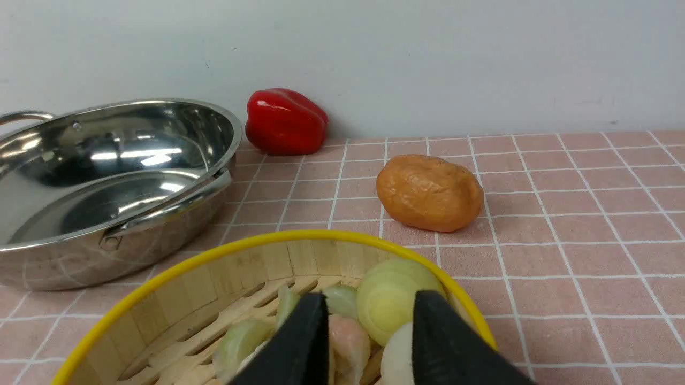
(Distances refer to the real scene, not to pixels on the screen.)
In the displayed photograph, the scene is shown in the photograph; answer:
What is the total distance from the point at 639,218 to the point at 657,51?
0.192m

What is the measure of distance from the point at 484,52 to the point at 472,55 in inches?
0.46

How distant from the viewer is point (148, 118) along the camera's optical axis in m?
0.503

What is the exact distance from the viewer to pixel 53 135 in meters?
0.470

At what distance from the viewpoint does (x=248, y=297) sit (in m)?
0.333

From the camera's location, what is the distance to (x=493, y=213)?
16.30 inches

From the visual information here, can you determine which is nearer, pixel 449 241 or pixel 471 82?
pixel 449 241

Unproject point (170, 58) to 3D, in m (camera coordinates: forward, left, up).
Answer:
(0.548, 0.193, 0.157)

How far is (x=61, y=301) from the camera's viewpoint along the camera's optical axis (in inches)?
14.86

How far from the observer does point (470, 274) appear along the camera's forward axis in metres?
0.356

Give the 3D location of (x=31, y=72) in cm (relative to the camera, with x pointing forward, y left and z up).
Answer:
(58.7, 37.6, 15.0)

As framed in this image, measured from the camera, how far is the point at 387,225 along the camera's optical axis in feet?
1.356

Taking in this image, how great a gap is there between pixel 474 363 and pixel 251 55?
0.507 metres

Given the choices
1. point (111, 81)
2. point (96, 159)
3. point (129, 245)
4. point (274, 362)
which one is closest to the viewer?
point (274, 362)

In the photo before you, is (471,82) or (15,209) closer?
(15,209)

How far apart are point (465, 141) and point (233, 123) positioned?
0.246 metres

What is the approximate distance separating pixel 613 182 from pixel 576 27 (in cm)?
15.5

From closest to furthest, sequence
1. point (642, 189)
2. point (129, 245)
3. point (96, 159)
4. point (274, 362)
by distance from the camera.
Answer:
point (274, 362)
point (129, 245)
point (642, 189)
point (96, 159)

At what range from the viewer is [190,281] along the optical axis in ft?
1.008

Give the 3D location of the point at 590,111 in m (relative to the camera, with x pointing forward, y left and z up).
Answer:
(0.515, -0.262, 0.091)

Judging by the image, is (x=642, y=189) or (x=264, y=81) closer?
(x=642, y=189)

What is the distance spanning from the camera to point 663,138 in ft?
1.595

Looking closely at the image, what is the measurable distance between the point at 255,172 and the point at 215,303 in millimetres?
214
